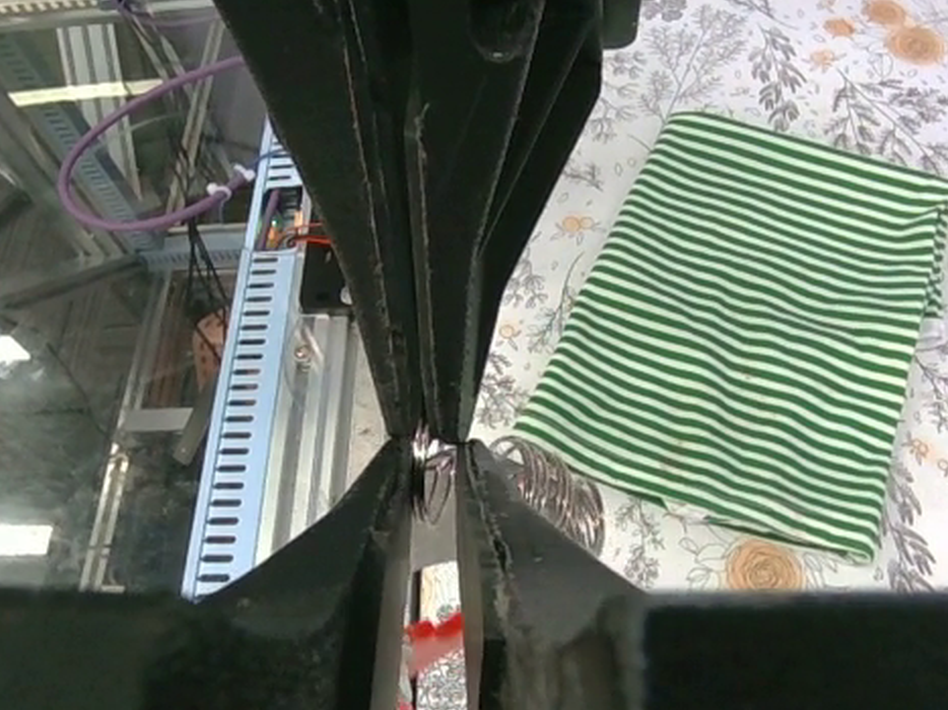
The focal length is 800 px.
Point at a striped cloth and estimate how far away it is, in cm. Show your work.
Location: (727, 370)
Edge pixels: (585, 283), (906, 372)
Size in pixels = sqrt((906 - 585)^2 + (372 - 283)^2) = 333 px
True size: about 18.9 cm
Distance = focal length * true size / size in pixels = 800 * 18.9 / 333 = 45.4 cm
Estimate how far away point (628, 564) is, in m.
0.424
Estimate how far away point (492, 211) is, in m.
0.135
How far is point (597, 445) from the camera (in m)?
0.451
